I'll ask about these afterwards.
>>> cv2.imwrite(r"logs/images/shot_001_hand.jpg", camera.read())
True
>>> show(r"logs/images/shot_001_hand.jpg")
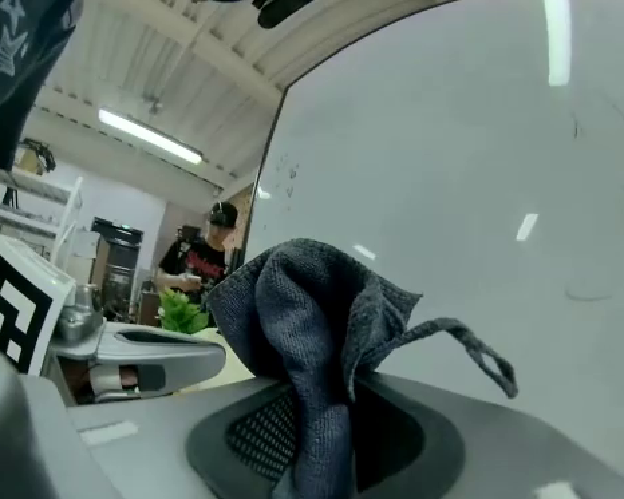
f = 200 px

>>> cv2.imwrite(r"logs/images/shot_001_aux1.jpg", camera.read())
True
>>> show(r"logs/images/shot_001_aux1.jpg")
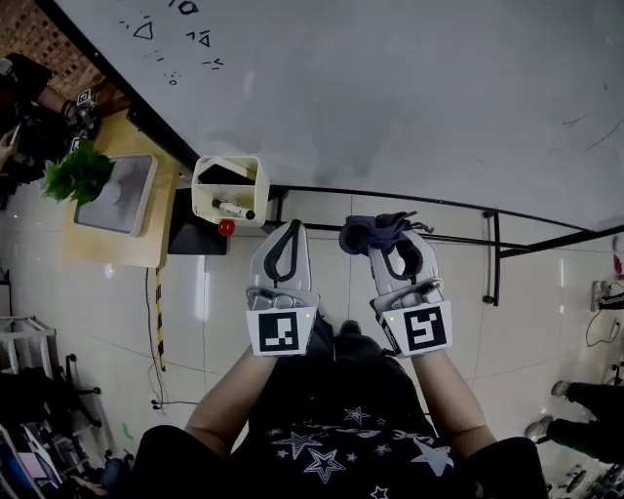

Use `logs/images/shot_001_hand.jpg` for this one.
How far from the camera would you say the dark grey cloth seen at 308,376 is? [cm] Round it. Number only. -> 8
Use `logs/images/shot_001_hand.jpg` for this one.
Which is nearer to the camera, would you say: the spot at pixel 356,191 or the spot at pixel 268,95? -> spot at pixel 356,191
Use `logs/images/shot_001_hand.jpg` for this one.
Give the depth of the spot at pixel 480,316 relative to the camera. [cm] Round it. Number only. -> 13
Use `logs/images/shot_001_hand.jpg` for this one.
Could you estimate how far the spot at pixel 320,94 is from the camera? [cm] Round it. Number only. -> 39
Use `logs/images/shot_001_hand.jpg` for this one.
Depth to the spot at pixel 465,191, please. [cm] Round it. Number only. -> 16
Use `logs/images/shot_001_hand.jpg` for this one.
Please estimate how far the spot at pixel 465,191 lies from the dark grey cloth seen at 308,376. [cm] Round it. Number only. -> 20
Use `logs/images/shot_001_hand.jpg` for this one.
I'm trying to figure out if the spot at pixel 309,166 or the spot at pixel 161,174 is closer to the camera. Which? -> spot at pixel 309,166
